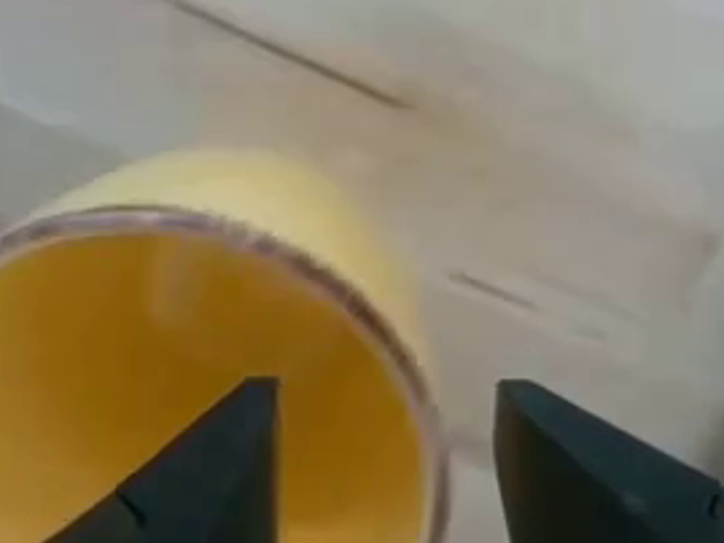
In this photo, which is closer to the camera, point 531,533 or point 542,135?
point 531,533

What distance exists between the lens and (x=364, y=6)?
8.20 inches

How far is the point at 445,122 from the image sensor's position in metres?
0.217

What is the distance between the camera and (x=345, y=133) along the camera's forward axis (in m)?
0.218

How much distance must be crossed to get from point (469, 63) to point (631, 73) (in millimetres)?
39

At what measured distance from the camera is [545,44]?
211 millimetres

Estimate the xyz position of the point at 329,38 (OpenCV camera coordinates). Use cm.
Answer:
(-0.8, -5.6, 21.1)

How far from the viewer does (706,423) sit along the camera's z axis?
24.4cm

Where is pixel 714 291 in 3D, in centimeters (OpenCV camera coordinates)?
(9.1, 0.5, 23.1)

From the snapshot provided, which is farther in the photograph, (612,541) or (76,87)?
(76,87)

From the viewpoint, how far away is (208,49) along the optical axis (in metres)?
0.212

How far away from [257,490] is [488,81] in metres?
0.153

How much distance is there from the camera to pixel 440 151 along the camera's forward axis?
220 millimetres

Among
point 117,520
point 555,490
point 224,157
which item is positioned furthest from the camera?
point 224,157

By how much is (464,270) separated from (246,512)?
0.159m

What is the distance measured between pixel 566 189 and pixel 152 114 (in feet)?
0.347

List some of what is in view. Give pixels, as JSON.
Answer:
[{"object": "mug", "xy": [143, 404]}]

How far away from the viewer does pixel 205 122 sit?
21.7cm
